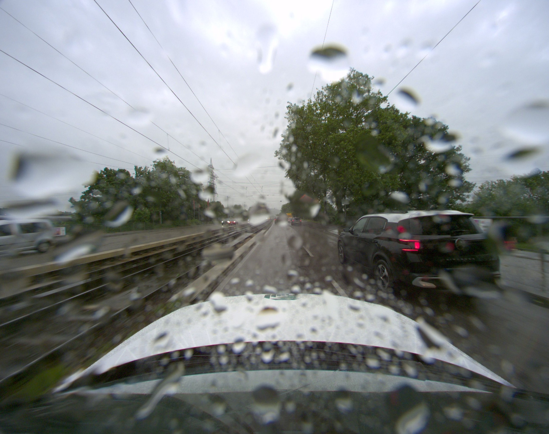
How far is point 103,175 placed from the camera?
35.8 meters

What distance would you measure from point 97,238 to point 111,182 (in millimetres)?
20406

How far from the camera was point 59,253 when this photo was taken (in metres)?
10.6

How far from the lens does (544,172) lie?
4161cm

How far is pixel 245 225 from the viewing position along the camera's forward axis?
157 ft

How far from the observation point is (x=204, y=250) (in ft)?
35.2

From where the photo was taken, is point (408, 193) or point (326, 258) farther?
point (408, 193)

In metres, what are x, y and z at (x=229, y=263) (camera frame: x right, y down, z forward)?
(-1.50, 1.43, 6.30)

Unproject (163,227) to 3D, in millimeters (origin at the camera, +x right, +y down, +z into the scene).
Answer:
(-21607, 2136, 38509)

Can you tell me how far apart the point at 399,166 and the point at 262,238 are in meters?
23.6

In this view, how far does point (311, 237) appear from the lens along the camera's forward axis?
1541 centimetres

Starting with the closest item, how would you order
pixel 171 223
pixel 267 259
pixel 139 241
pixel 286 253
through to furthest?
pixel 267 259 → pixel 286 253 → pixel 139 241 → pixel 171 223

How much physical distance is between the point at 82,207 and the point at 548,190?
86.1m

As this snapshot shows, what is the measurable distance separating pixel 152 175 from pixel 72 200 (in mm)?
12282

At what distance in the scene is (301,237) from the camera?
15537 mm

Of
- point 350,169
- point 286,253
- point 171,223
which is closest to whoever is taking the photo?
point 286,253

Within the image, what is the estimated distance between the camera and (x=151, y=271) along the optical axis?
6530mm

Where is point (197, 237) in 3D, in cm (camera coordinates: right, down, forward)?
(-761, 197, 1941)

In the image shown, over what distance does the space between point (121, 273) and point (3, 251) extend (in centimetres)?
839

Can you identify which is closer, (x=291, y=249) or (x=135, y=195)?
(x=291, y=249)

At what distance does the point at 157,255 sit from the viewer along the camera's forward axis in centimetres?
952

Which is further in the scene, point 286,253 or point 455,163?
point 455,163

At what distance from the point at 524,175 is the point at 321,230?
55155mm
